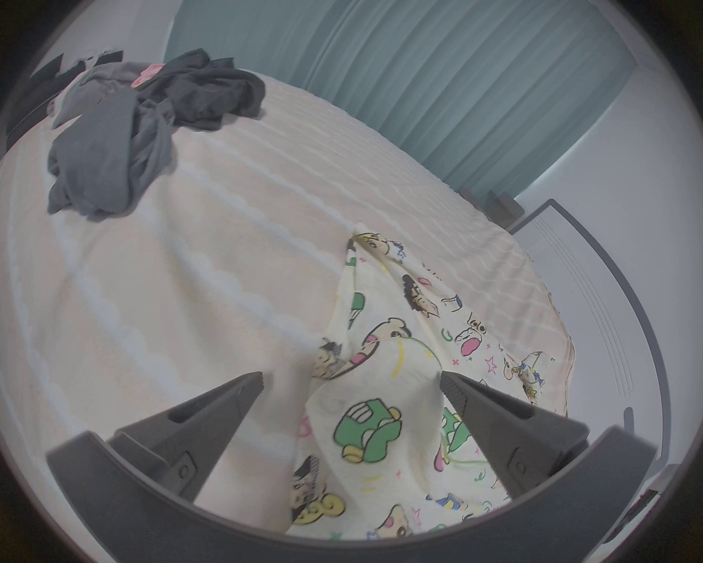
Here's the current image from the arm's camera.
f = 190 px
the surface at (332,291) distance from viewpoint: 17.1 centimeters
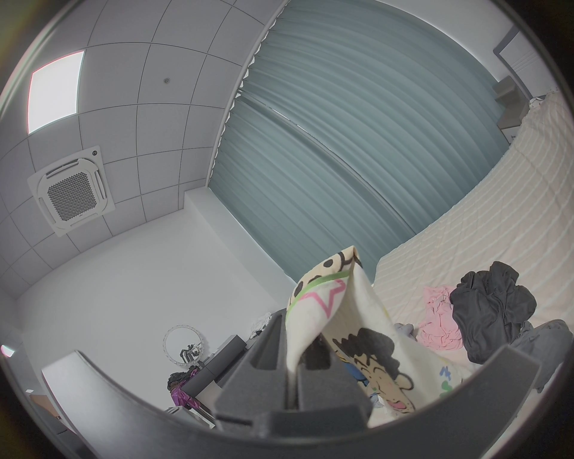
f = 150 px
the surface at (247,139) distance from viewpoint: 178.5 centimeters
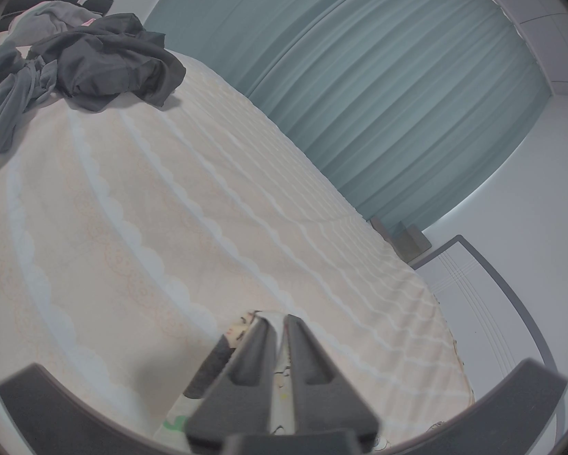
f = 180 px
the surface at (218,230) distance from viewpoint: 18.7 centimeters
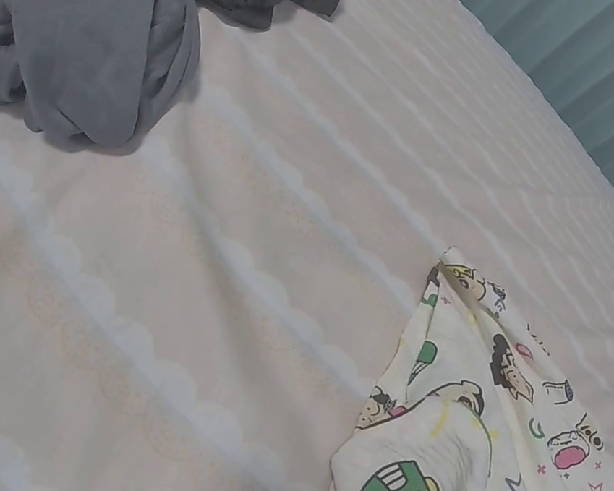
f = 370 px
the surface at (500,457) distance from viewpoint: 20.5 centimeters
